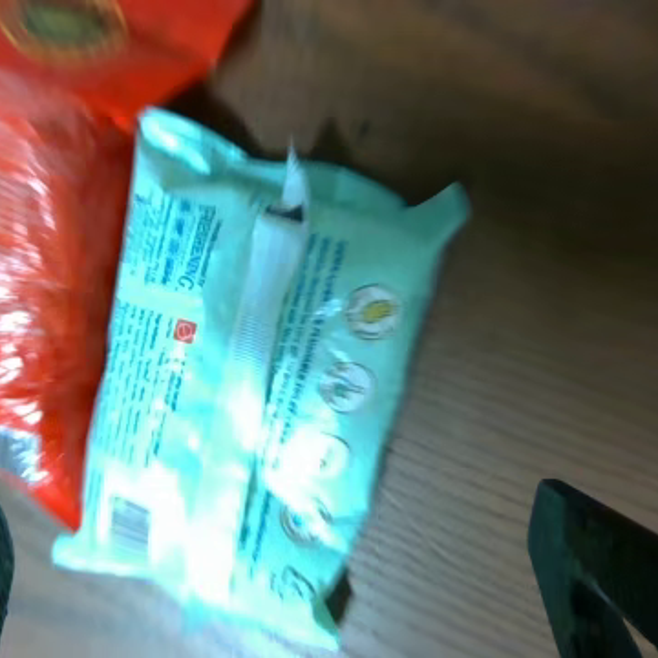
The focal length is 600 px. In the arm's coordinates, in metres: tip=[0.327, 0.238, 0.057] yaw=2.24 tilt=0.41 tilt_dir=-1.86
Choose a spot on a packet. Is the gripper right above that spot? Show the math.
Packet: at (234, 456)
Going straight down, the gripper lands at: (304, 456)
Gap right in the picture ≈ -0.017 m
Gap up in the picture ≈ -0.002 m
Picture right, in the arm's axes = (cos(yaw), sin(yaw)) = (cos(2.24), sin(2.24)) = (-0.620, 0.784)
Picture up, in the arm's axes = (-sin(yaw), cos(yaw)) = (-0.784, -0.620)
Move = gap right * picture right + gap up * picture up = -0.017 * (-0.620, 0.784) + (-0.002) * (-0.784, -0.620) = (0.012, -0.012) m
Target = tip + move = (0.327, 0.238) + (0.012, -0.012) = (0.339, 0.226) m
Distance to move = sqrt(0.012^2 + (-0.012)^2) = 0.017 m
Lined up (within 0.02 m)? 0.017 < 0.02, so yes
